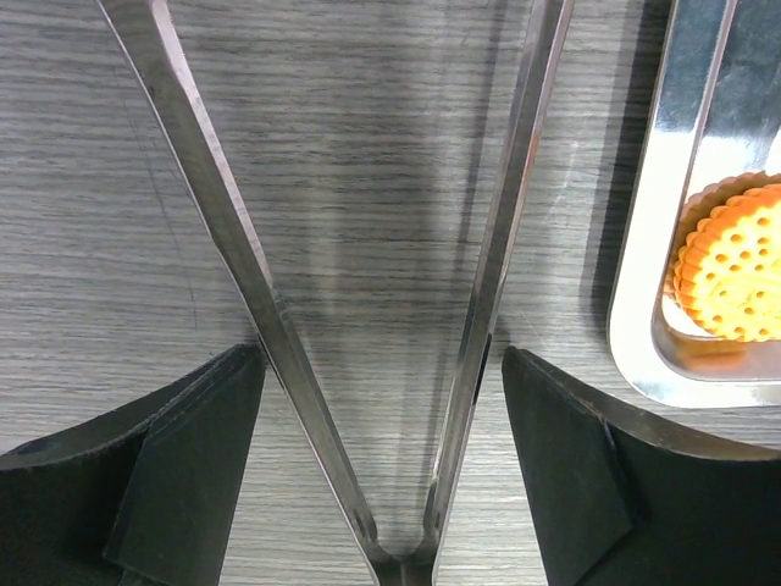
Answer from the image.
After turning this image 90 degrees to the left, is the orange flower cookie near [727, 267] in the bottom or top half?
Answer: top
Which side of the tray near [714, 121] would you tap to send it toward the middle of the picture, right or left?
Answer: right
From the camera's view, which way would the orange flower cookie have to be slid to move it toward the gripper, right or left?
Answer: left
